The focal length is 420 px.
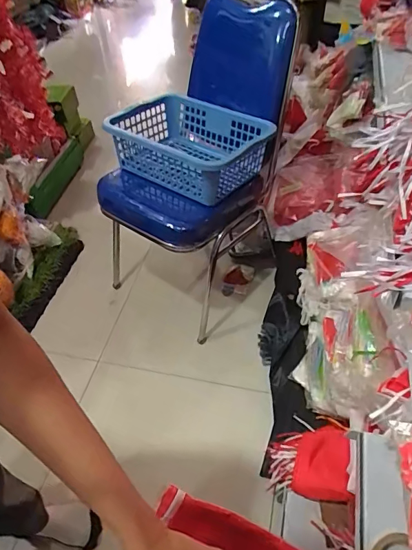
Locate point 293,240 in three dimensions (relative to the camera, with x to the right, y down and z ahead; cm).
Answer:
(29.5, -11.8, 141.8)

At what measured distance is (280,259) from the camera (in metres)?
1.471

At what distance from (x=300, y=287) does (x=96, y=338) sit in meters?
0.707

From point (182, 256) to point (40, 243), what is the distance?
53.4 cm

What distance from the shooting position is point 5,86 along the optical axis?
123.3 cm

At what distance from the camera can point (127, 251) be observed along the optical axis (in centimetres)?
155.9

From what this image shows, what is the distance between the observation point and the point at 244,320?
54.60 inches

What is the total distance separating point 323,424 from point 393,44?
0.841 metres

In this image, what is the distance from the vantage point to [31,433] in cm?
35.9

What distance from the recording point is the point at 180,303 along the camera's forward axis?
1455 millimetres

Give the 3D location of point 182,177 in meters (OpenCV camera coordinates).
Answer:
(-0.063, -0.258, 1.110)

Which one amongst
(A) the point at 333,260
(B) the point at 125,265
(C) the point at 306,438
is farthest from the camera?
(B) the point at 125,265

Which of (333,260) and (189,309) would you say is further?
(189,309)

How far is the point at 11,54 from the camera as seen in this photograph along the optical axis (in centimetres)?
123.6

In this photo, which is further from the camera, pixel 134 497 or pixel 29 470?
pixel 29 470

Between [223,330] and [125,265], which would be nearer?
[223,330]

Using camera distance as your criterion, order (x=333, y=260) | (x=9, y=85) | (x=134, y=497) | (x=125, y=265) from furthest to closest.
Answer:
(x=125, y=265) > (x=9, y=85) > (x=333, y=260) > (x=134, y=497)

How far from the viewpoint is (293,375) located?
1.105 m

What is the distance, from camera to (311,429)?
1.023 m

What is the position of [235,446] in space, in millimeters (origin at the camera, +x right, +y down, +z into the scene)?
(87, 501, 1219)

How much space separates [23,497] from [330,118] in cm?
116.7

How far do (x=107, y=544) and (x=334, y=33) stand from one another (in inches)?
66.84

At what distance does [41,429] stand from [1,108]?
1212 mm
